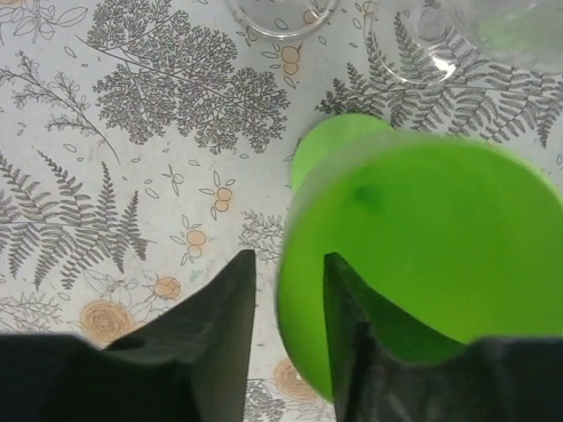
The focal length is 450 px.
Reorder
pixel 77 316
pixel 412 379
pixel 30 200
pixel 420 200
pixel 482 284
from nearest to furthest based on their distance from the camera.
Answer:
pixel 412 379
pixel 482 284
pixel 420 200
pixel 30 200
pixel 77 316

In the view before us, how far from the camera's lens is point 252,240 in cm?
30.1

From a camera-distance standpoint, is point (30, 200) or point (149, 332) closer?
point (149, 332)

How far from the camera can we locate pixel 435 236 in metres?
0.179

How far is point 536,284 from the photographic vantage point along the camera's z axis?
131 millimetres

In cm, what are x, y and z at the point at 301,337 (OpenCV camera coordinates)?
(0.6, 3.9, 13.6)

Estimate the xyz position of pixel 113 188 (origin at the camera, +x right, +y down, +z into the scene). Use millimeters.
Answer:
(-111, -15, 298)

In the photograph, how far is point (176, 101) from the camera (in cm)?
27.8

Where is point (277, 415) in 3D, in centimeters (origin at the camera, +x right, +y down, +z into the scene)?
(-0.3, 15.5, 34.0)

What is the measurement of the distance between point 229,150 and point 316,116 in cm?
5.9

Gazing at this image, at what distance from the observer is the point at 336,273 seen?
0.396ft

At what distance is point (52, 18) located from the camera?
0.887 feet

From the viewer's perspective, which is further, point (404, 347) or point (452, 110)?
point (452, 110)

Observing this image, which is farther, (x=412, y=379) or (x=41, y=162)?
(x=41, y=162)

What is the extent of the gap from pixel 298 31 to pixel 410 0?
6.6 cm

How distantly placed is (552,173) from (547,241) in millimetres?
178

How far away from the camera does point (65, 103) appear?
285 mm

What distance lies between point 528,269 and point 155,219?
0.232 meters

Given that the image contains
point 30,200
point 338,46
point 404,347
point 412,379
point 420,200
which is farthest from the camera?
point 30,200

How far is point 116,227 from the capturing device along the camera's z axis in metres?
0.306

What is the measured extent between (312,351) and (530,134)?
21.1cm

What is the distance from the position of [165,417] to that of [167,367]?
0.034ft

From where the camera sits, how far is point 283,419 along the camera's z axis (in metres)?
0.340
